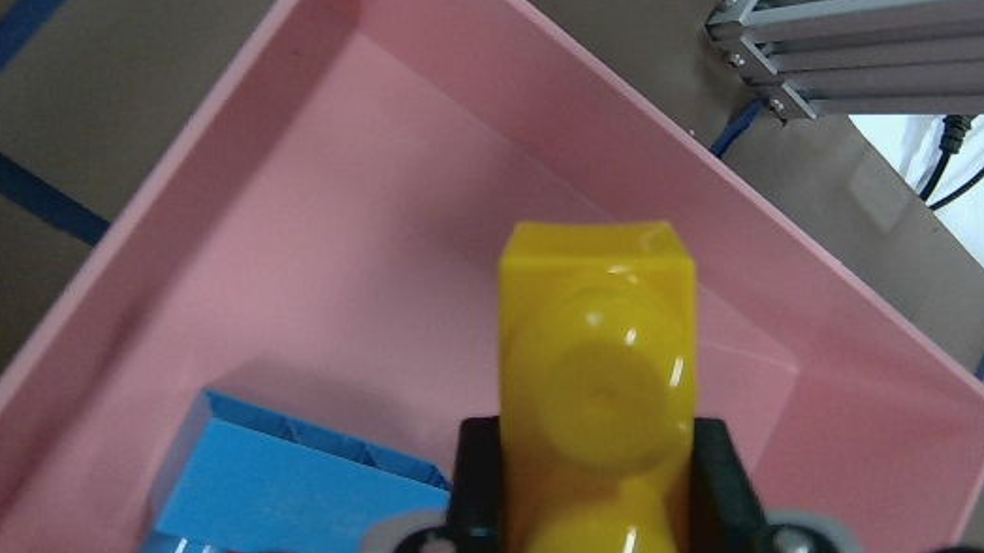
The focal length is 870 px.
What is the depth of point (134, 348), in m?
0.290
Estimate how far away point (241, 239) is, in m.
0.304
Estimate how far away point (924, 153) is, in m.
0.561
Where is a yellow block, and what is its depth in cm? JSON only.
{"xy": [597, 300], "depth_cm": 13.3}
